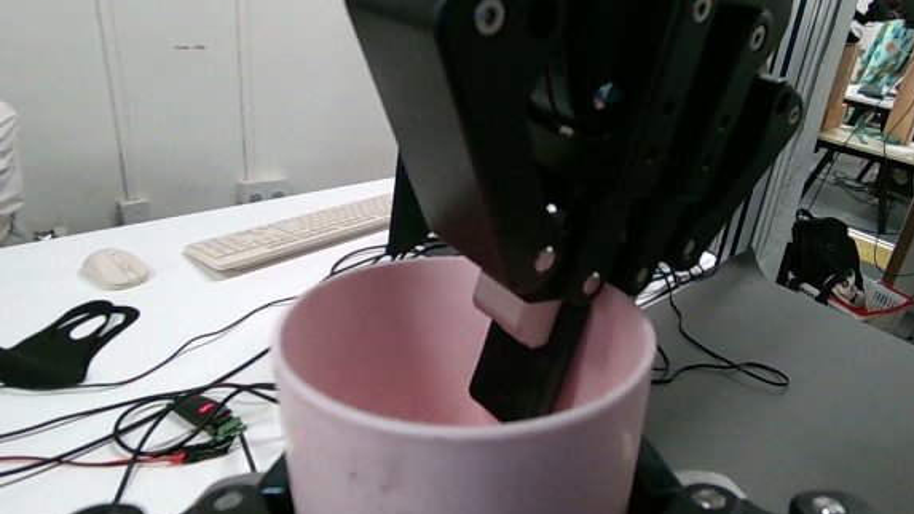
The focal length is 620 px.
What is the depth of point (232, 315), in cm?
87.9
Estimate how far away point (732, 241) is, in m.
1.205
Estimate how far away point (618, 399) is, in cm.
10.5
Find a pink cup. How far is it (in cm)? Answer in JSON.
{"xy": [426, 497], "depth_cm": 9.3}
